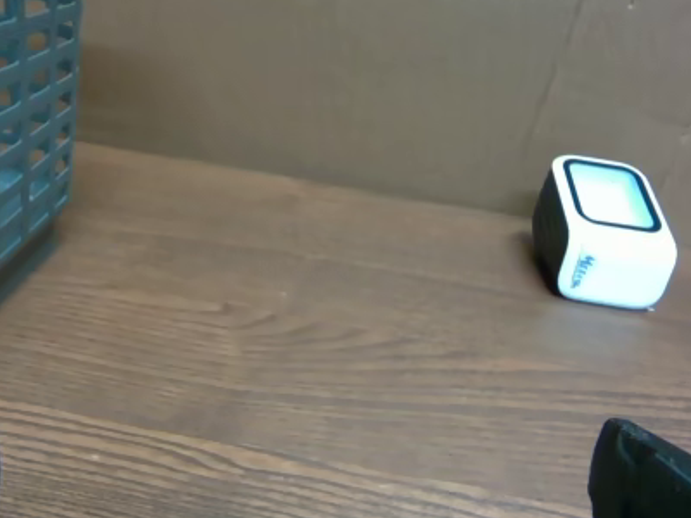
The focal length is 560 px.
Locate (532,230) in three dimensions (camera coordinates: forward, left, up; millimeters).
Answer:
(571, -181, 28)

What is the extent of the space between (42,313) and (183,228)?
0.507 feet

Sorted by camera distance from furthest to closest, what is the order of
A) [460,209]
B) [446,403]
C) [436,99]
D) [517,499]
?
[460,209], [436,99], [446,403], [517,499]

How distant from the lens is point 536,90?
574mm

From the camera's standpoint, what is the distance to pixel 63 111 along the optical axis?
35.6 centimetres

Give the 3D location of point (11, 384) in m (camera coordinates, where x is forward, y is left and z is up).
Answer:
(0.300, 0.190, -0.071)

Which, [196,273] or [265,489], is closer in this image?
[265,489]

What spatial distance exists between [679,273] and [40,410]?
1.874 ft

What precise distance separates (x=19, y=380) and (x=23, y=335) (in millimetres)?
40

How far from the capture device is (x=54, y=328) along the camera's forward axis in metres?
0.345

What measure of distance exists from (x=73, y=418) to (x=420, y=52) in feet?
1.494

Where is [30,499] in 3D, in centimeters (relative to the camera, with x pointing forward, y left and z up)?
(24.6, 14.6, -11.2)

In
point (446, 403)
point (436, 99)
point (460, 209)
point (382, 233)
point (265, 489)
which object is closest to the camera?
point (265, 489)

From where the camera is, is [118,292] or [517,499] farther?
[118,292]

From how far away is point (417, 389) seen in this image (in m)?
0.364

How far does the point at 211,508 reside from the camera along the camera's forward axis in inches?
10.38

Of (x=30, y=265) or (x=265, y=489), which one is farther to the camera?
(x=30, y=265)

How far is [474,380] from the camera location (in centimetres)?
38.2

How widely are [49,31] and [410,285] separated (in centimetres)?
31.7

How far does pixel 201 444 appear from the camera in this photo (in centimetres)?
29.3

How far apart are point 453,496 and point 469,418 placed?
0.199 ft

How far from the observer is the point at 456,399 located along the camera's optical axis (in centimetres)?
36.4

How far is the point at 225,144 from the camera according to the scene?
0.621 meters
